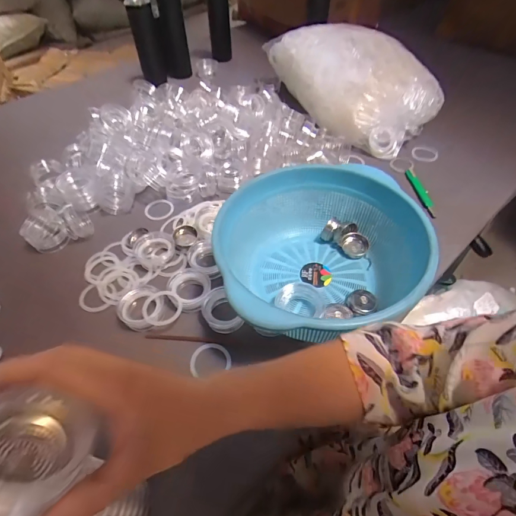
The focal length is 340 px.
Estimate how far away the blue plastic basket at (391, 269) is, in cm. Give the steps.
Edge pixels: (212, 252), (439, 252)
Physical size ≈ 32.5 cm
Size in pixels = 439 − 212 = 227 px
Depth = focal length × physical size ÷ size in pixels = 340 × 32.5 ÷ 227 = 48.7 cm
